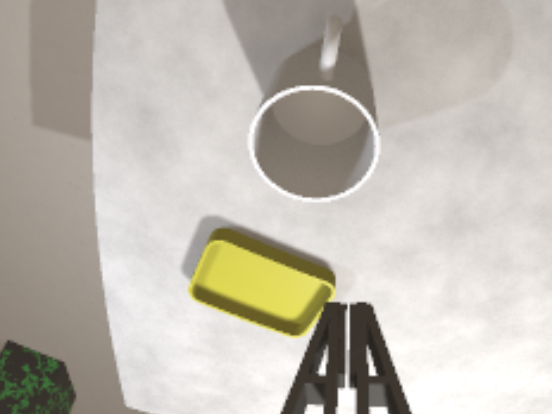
I'd like to know the distance between the tray at x=260, y=284 and the mug at x=317, y=124.
a: 433 mm
b: 197 mm
c: 90 mm
d: 41 mm
b

What distance separates the mug at x=317, y=124 from the camera?
a: 176 mm
b: 846 mm
c: 386 mm
d: 1856 mm
c

Between the spot at x=422, y=60 and the spot at x=108, y=170, what's the distance?
a: 717 mm
b: 310 mm
c: 471 mm
d: 204 mm
b

Seen from the camera, which is farther off, the tray at x=260, y=284 or the spot at x=422, y=60?
a: the spot at x=422, y=60
b: the tray at x=260, y=284
b

The spot at x=32, y=15 from the spot at x=524, y=236, distance?
a: 1432 mm
b: 970 mm
a

Let me check the distance from the spot at x=419, y=289 to the spot at x=531, y=258.
a: 77 mm
b: 124 mm
b

